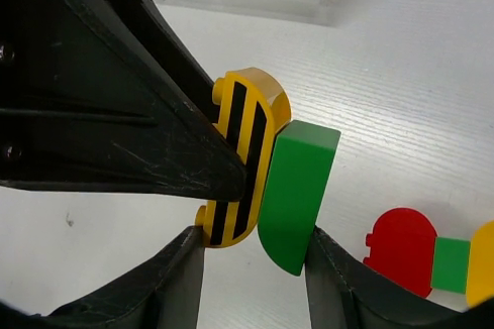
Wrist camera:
**Jaw opening for the green lego located at (297, 197) in centimeters? Round it.**
2 cm.

**For this image, determine the depth of the green lego located at (297, 197).
A: 6 cm
B: 13 cm**
B: 13 cm

**Tell me how long the green lego located at (297, 197) is, end to end.
A: 5 cm
B: 3 cm
C: 9 cm
D: 2 cm**
A: 5 cm

**Depth reading at the yellow black-striped lego located at (248, 156)?
A: 7 cm
B: 13 cm**
B: 13 cm

